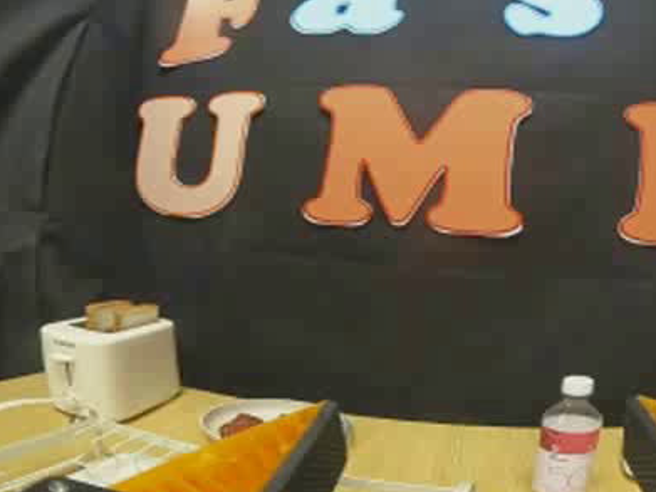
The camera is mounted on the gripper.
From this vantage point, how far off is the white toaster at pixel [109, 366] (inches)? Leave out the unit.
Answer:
25.5
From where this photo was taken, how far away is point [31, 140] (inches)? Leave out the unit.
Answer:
40.4
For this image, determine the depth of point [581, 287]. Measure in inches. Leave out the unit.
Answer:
28.7
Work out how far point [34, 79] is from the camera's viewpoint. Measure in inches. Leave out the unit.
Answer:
40.0
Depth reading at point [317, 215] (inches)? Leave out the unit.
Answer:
34.2
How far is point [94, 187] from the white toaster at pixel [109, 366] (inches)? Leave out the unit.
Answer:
20.5
